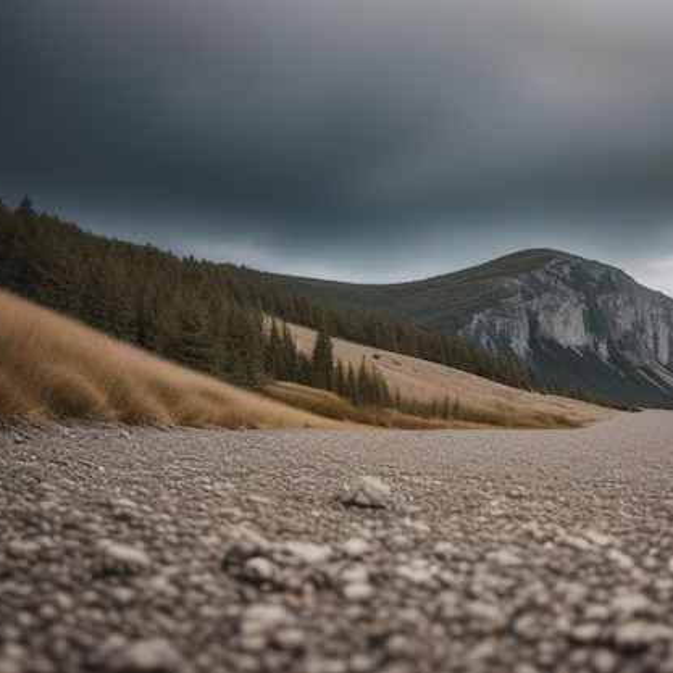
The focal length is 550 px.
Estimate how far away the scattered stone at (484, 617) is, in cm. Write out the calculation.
Edge pixels: (468, 602), (506, 626)
Actual size ~ 30.1 cm
Size in pixels = sqrt((506 - 468)**2 + (626 - 602)**2) = 45 px
Distance from the camera = focal length * actual size / size in pixels = 550 * 30.1 / 45 = 367.9 cm
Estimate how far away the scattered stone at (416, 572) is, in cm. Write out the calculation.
Edge pixels: (397, 565), (432, 581)
Actual size ~ 30.9 cm
Size in pixels = sqrt((432 - 397)**2 + (581 - 565)**2) = 38 px
Distance from the camera = focal length * actual size / size in pixels = 550 * 30.9 / 38 = 447.2 cm
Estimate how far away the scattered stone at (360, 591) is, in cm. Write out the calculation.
Edge pixels: (342, 590), (374, 590)
Actual size ~ 23.0 cm
Size in pixels = 374 - 342 = 32 px
Distance from the camera = focal length * actual size / size in pixels = 550 * 23.0 / 32 = 395.3 cm
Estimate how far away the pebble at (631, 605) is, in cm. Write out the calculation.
Edge pixels: (611, 608), (650, 600)
Actual size ~ 26.4 cm
Size in pixels = sqrt((650 - 611)**2 + (608 - 600)**2) = 40 px
Distance from the camera = focal length * actual size / size in pixels = 550 * 26.4 / 40 = 363.0 cm
